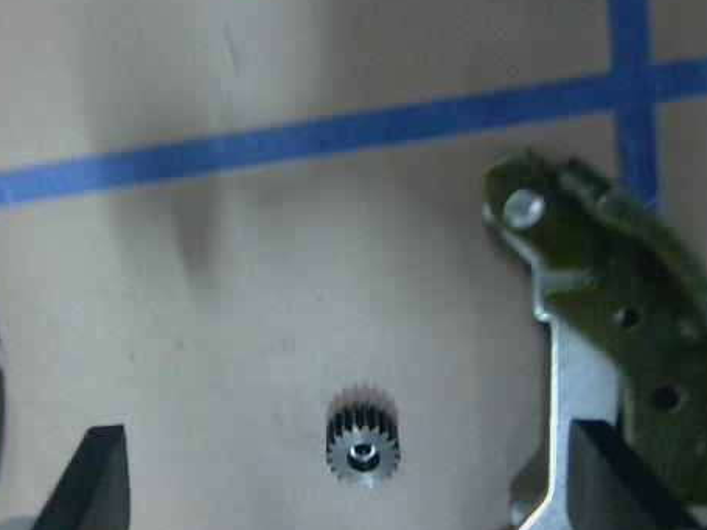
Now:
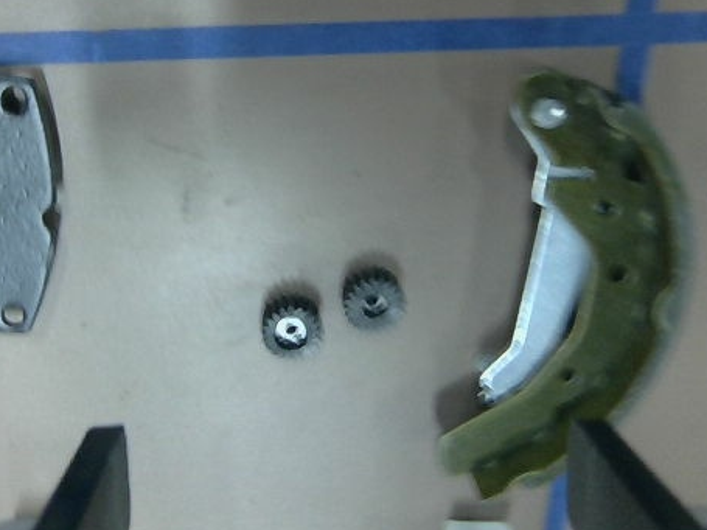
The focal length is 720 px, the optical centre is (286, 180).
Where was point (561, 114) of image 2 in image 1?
[538, 208]
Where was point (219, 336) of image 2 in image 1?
[196, 497]
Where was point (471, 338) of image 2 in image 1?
[501, 482]
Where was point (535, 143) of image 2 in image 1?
[519, 245]
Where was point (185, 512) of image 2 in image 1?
out of view
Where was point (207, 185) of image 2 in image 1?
[151, 327]
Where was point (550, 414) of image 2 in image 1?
out of view
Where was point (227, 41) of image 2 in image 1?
[144, 166]
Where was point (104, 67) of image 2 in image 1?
[18, 209]
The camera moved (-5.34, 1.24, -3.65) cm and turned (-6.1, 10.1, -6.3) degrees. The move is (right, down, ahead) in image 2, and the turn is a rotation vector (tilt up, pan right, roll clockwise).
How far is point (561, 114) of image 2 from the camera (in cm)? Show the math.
Same point in image 1: (538, 208)
Lens distortion: small
With the camera's turn undone = (538, 208) rotated by (6.1, -10.1, 6.3) degrees = (402, 151)
Shift in x = 402 - 561 = -159 px
Pixels from centre = 402 - 286 = 116 px
Depth = (focal length * move right - pixels from centre * move ahead) / shift = (720 * (-5.34) - 116 * (-3.65)) / (-159) = (-3844.8 - (-423.4)) / (-159) = -3421.4 / (-159) = 21.5 cm
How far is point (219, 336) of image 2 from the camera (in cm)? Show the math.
Same point in image 1: (196, 497)
Lens distortion: small
With the camera's turn undone = (196, 497) rotated by (6.1, -10.1, 6.3) degrees = (38, 402)
Shift in x = 38 - 219 = -181 px
Pixels from centre = 38 - 286 = -248 px
Depth = (focal length * move right - pixels from centre * move ahead) / shift = (720 * (-5.34) - (-248) * (-3.65)) / (-181) = (-3844.8 - 905.2) / (-181) = -4750 / (-181) = 26.2 cm
